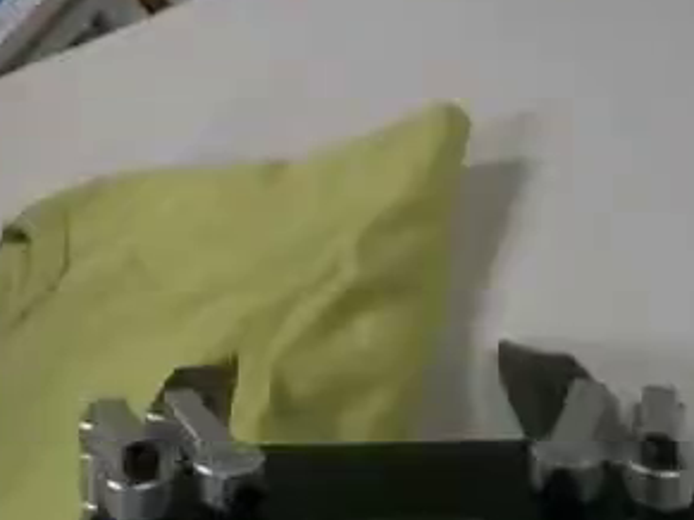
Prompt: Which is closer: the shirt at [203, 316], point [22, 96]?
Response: the shirt at [203, 316]

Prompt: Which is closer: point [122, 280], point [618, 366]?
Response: point [618, 366]

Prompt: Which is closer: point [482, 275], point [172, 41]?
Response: point [482, 275]

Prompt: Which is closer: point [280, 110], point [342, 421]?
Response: point [342, 421]

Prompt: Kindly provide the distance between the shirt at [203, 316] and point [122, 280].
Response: 0.067 m

